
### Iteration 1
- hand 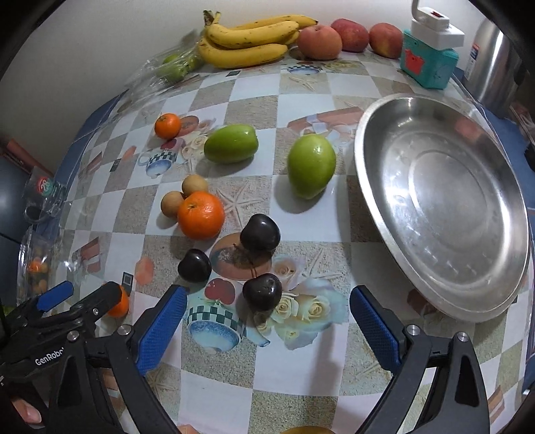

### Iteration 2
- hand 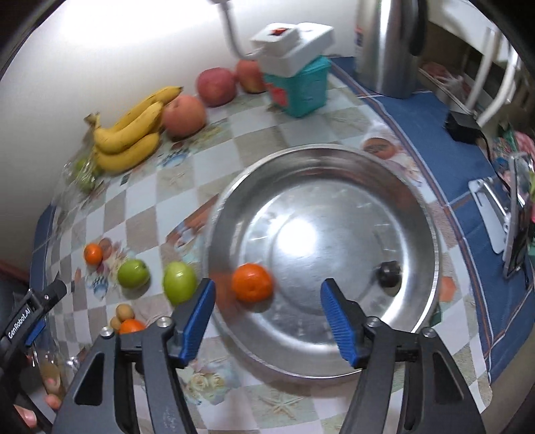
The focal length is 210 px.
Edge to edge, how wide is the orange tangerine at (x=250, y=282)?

Maybe 0.039 meters.

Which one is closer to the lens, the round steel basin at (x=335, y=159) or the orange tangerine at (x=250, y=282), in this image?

Closer: the orange tangerine

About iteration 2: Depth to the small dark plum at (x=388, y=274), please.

Roughly 0.165 meters.

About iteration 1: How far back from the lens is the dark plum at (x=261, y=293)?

The depth is 0.132 meters.

